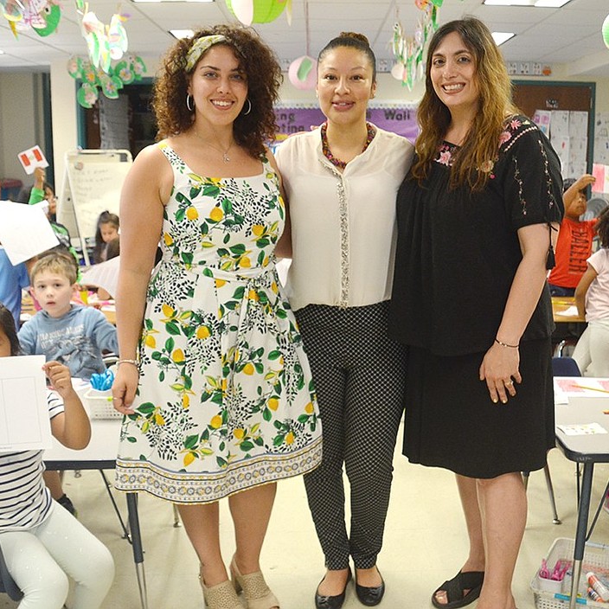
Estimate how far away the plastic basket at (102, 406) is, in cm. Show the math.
Edge pixels: (88, 414), (122, 414)
Actual span ≈ 10.6 cm
Apparent span = 122 - 88 = 34 px
Focal length ≈ 790 px
Distance = focal length × actual span / apparent span = 790 × 10.6 / 34 = 246.3 cm
